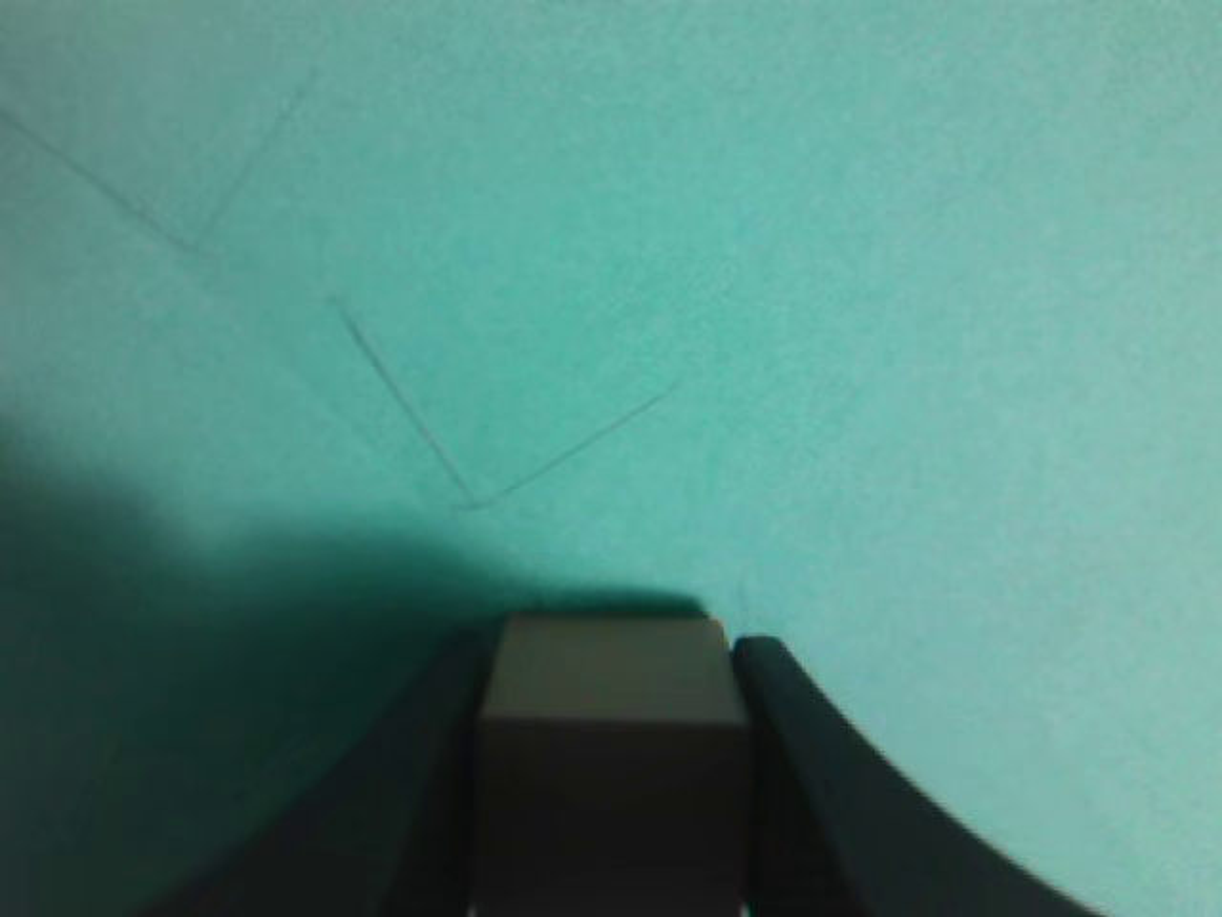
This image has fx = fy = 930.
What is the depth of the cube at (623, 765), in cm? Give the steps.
True size ≈ 2.8 cm
Opposite edges: (476, 765), (751, 765)
Size in the image = 751 - 476 = 275 px
Depth = focal length × true size / size in the image = 930 × 2.8 / 275 = 9.5 cm
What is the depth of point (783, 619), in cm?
12.8
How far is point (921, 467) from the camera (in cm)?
12.5
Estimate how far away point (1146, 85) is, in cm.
11.7
